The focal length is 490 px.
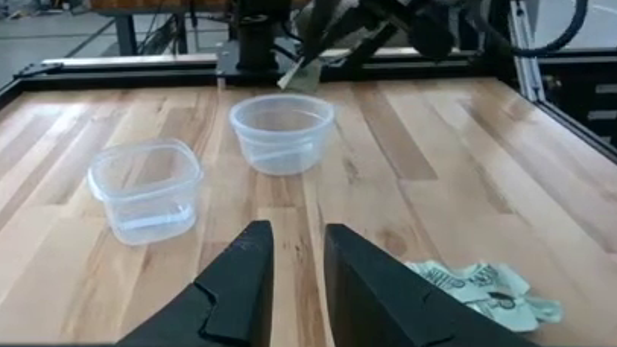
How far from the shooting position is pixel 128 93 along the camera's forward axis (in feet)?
2.342

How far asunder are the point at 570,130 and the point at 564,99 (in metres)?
0.177

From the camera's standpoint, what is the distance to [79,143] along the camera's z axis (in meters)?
0.562

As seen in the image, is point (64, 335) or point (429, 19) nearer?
point (64, 335)

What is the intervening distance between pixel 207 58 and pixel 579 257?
593 mm

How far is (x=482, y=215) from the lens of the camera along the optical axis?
44.3 cm

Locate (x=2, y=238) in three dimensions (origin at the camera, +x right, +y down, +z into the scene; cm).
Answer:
(-26.4, 5.6, 39.8)

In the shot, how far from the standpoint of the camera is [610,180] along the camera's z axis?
1.634 ft

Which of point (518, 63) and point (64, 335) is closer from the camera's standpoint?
point (64, 335)

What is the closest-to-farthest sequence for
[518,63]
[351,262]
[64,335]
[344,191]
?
[351,262], [64,335], [344,191], [518,63]

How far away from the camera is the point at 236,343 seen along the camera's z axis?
0.061m

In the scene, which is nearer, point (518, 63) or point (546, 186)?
point (546, 186)

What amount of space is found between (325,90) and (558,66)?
331 millimetres

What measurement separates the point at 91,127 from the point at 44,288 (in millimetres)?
304

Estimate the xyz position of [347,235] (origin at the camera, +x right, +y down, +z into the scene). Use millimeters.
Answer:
(8, 13, 104)

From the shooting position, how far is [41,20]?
4113mm

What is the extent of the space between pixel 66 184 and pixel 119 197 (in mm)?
155

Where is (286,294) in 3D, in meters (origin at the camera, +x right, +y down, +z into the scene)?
(-0.017, 0.086, 0.354)

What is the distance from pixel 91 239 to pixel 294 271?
0.174 m

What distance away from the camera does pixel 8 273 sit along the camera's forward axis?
36.0 cm

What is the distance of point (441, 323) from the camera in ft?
0.222

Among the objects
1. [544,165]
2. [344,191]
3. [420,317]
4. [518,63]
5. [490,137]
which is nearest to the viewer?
[420,317]

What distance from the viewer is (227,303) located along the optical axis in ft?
0.231
